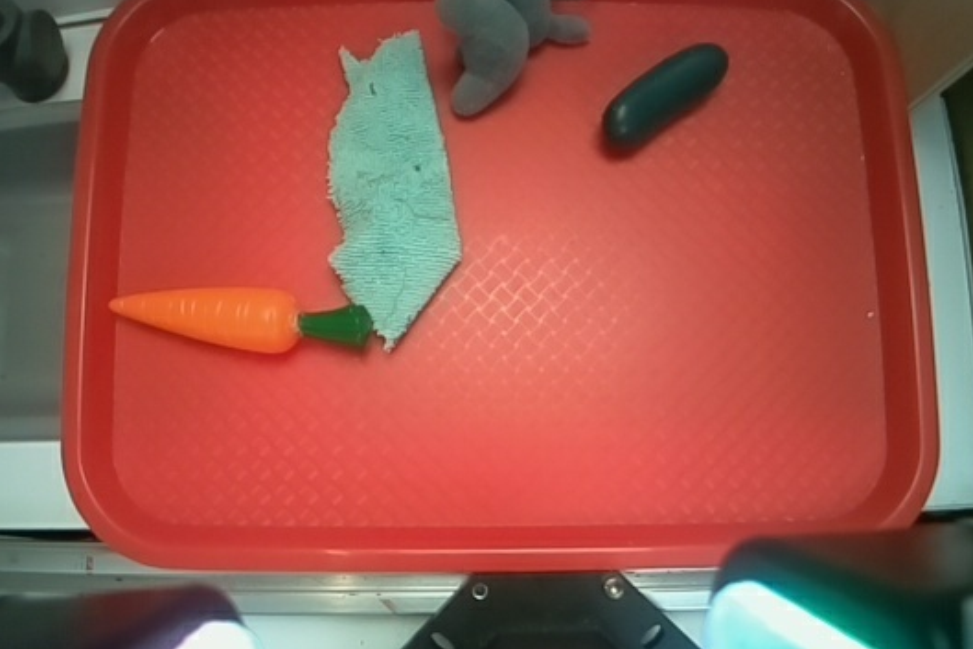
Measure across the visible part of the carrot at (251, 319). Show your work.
Physical size ≈ 12.3 cm
Edge pixels: (111, 302), (374, 335)
Apparent size = √((374 - 111)² + (335 - 302)²) = 265 px
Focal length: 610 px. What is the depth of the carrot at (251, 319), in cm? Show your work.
Distance from the camera = focal length × physical size / apparent size = 610 × 12.3 / 265 = 28.3 cm
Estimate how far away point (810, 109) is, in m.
0.287
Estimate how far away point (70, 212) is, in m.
0.289
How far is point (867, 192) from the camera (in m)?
0.286
